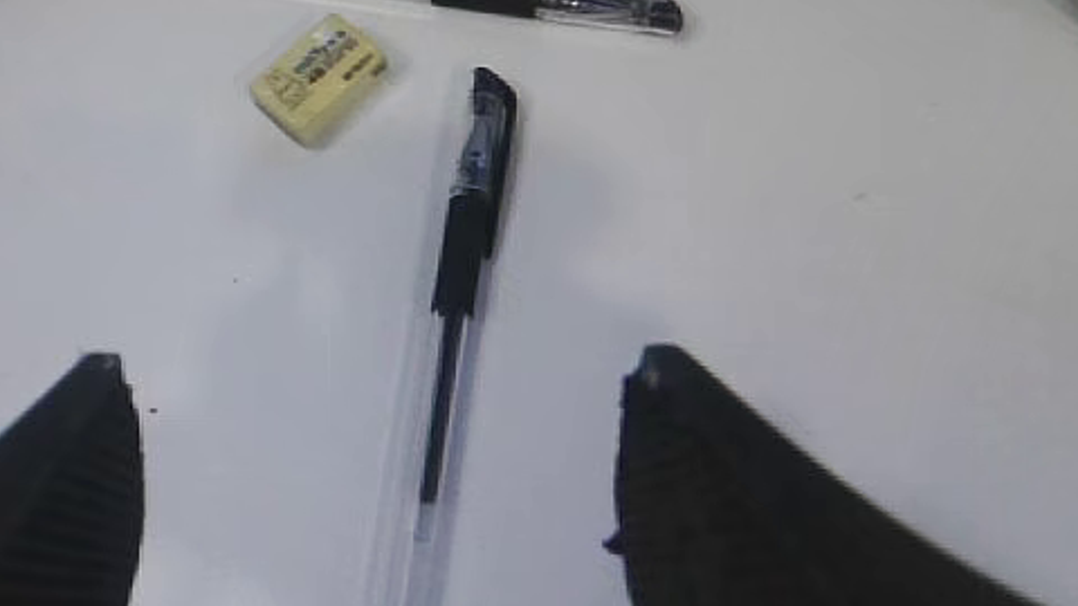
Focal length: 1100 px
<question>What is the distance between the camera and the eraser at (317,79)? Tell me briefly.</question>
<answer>Roughly 0.292 m from the viewpoint.</answer>
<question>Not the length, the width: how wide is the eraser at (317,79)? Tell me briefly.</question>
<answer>0.024 m or so.</answer>
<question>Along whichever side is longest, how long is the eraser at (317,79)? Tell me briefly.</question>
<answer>0.035 m or so.</answer>
